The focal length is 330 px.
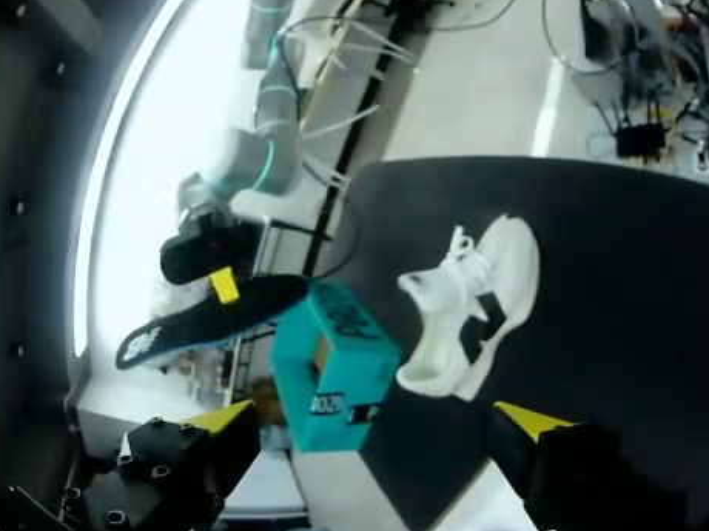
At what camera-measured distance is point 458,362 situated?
1.348 feet

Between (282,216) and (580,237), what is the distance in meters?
3.09

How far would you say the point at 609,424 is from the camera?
251mm

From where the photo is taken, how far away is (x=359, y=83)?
3177mm

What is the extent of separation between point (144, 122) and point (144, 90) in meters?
0.35

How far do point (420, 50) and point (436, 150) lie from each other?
1472 millimetres

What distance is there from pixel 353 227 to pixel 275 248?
2438 millimetres

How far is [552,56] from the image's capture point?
1.29m

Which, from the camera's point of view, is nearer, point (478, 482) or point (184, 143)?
point (478, 482)

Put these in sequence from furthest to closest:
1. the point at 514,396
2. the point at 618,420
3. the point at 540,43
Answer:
the point at 540,43 → the point at 514,396 → the point at 618,420

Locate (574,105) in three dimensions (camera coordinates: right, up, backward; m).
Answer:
(1.025, 0.796, -1.159)

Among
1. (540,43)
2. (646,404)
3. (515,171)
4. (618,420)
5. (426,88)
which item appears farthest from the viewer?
(426,88)

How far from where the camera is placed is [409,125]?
2509mm

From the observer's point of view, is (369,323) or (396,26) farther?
(396,26)

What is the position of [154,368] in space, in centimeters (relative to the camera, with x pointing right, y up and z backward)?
(-232.0, -113.4, -310.2)

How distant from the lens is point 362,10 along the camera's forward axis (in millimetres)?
2851

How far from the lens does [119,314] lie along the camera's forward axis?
2.83 m

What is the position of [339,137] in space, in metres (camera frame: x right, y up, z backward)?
(-0.170, 1.363, -3.282)

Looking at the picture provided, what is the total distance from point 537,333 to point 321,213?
3122 mm

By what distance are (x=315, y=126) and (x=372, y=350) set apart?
3.05 meters

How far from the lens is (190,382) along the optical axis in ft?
10.65

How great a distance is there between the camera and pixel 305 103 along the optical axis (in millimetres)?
2658
